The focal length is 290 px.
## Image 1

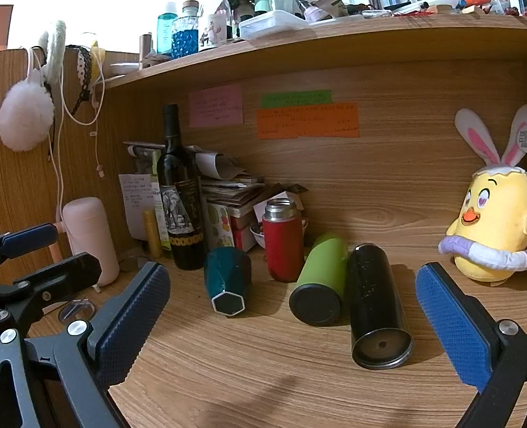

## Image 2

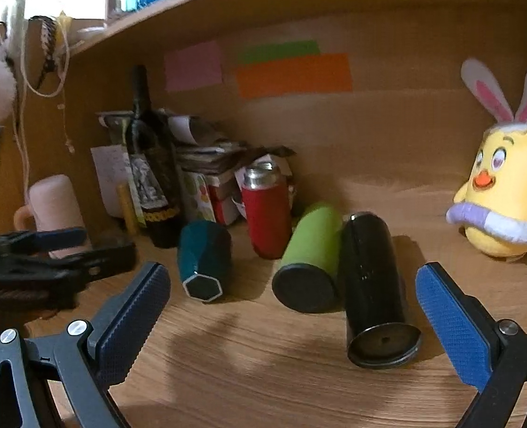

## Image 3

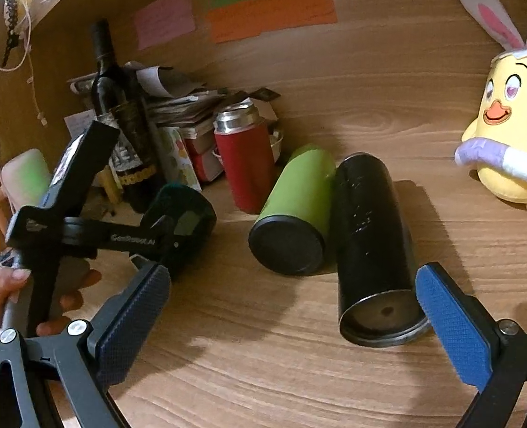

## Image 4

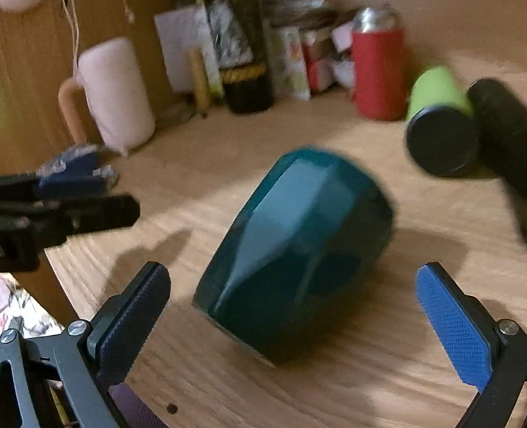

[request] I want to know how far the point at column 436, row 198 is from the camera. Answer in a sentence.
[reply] The camera is 19.2 cm from the point at column 436, row 198.
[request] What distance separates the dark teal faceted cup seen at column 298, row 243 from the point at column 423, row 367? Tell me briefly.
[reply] Looks like 8.8 cm.
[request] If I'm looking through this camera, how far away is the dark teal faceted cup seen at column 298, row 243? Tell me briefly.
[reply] Roughly 10.7 cm.
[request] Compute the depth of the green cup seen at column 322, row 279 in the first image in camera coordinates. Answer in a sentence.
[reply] That's 34.1 cm.
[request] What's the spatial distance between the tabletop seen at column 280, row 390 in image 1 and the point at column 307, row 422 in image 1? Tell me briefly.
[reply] Just about 5.0 cm.
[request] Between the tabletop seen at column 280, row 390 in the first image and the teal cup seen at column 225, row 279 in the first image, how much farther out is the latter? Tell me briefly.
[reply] 12.3 cm behind.
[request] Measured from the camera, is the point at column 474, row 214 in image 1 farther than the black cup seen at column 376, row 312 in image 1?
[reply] Yep.
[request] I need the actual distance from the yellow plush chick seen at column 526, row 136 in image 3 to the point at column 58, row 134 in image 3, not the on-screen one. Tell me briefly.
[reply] roughly 67.7 cm
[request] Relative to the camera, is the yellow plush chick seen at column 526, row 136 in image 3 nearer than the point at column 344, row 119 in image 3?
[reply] Yep.
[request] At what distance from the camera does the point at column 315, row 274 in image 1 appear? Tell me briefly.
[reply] 35.6 cm or so.
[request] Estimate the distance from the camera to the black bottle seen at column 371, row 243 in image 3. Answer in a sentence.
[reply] The black bottle seen at column 371, row 243 in image 3 sits about 18.0 cm away.
